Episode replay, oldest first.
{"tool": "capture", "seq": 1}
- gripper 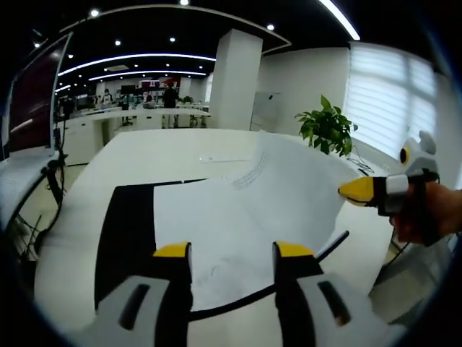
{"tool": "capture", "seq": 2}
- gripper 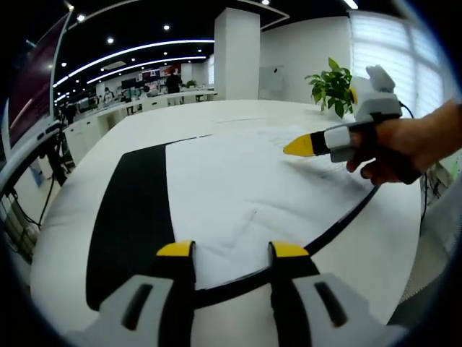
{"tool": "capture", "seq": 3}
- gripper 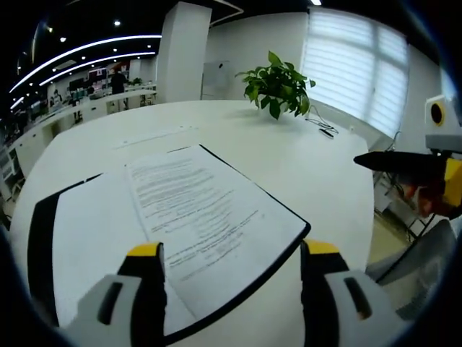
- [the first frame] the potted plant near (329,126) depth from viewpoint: 28.3 in.
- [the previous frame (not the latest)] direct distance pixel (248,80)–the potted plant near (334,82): 92.5 in.
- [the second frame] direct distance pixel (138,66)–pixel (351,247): 307.4 in.
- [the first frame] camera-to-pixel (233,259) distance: 7.7 in.
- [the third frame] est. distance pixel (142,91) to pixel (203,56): 51.6 in.
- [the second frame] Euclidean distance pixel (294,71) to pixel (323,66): 29.1 in.
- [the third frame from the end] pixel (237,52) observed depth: 86.7 in.
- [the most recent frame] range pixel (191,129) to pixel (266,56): 104.8 in.
